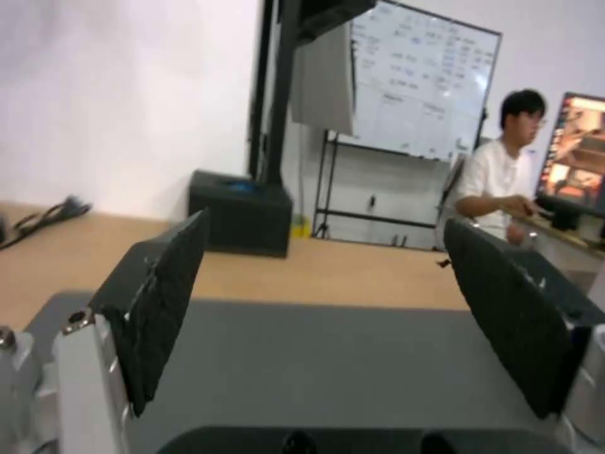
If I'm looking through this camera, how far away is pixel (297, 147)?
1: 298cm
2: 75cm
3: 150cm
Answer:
1: 298cm
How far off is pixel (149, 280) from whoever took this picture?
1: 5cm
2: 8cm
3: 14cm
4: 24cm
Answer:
2: 8cm
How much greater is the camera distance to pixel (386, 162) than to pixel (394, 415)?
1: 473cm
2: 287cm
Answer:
2: 287cm
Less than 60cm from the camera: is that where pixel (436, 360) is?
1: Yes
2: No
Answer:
1: Yes
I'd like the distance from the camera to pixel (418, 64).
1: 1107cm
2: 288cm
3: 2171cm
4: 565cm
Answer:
2: 288cm
